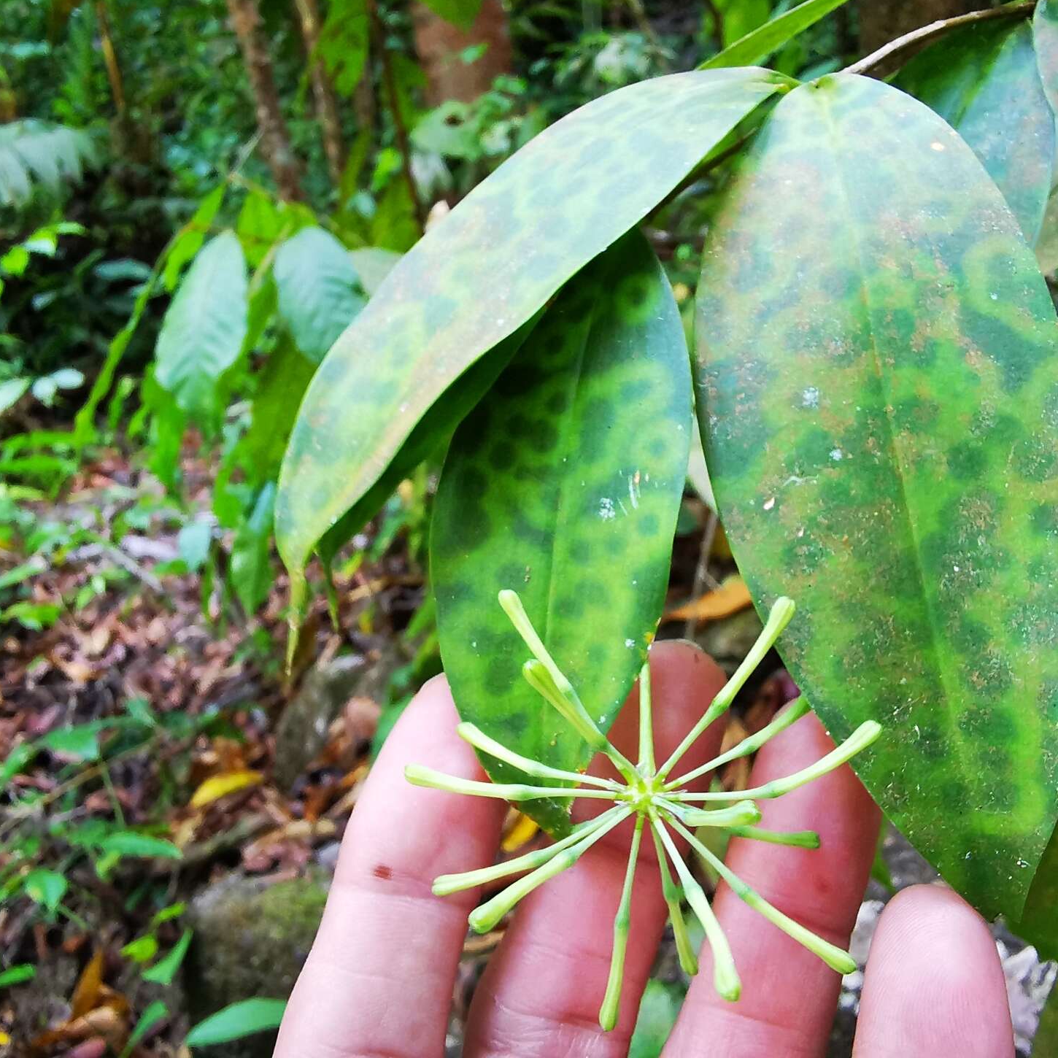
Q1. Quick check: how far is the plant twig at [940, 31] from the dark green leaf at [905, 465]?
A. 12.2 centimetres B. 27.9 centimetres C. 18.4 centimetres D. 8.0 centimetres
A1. D.

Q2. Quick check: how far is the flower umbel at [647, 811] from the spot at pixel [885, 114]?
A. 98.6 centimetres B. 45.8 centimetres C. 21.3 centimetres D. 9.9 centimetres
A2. D.

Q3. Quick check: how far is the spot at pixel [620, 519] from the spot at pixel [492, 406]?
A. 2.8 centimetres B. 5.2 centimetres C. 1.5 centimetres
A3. A.

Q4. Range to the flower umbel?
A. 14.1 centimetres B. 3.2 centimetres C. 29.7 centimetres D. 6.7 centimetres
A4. A.

